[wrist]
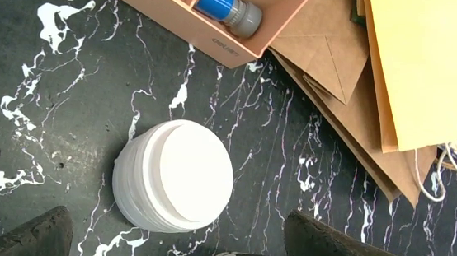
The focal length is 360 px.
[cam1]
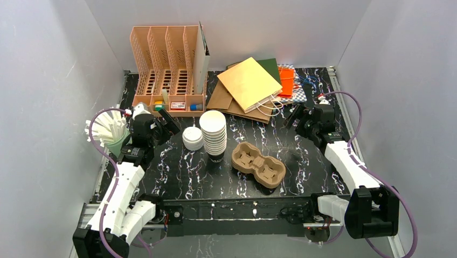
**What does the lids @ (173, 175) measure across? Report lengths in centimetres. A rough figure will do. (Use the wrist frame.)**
10 cm

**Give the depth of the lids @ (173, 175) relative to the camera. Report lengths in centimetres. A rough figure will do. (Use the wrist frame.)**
26 cm

